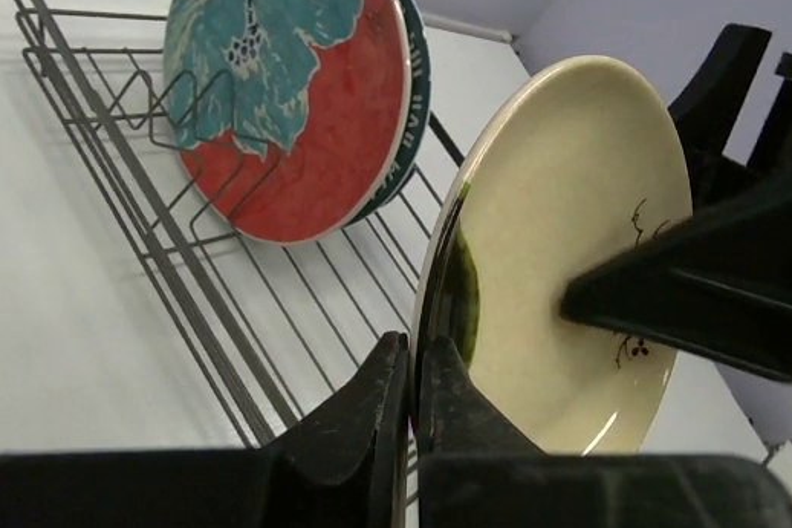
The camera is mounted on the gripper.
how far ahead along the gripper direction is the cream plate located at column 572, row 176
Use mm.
~61 mm

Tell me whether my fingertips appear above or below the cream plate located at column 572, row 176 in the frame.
Below

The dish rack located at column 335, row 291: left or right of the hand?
Left

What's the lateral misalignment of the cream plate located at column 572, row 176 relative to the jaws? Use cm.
Right by 4.7 cm

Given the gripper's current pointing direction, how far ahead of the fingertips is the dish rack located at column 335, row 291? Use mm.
~208 mm

